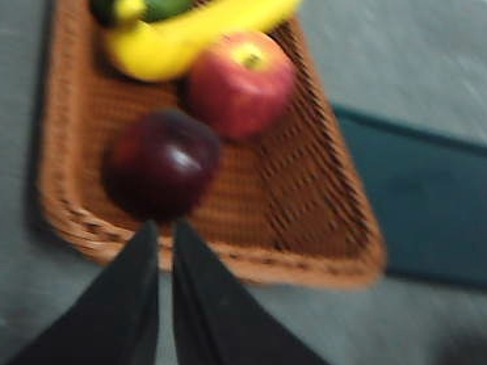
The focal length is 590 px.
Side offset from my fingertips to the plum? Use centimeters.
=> left: 0.3 centimetres
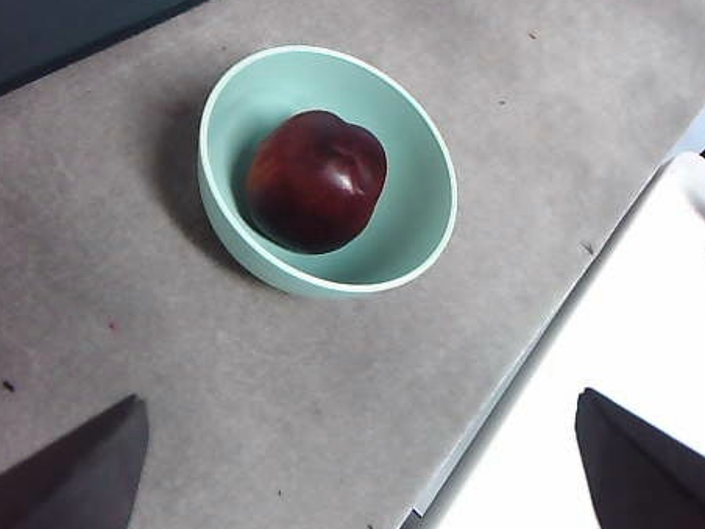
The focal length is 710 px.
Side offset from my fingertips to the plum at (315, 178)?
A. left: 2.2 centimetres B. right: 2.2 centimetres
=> A
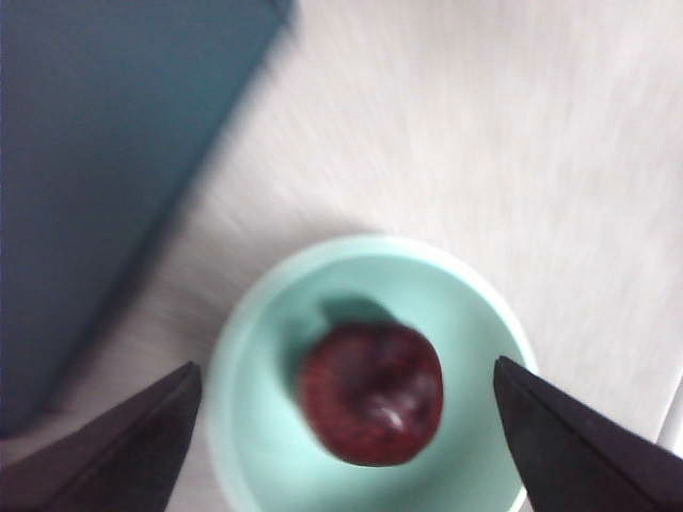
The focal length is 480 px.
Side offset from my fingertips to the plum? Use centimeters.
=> right: 0.7 centimetres
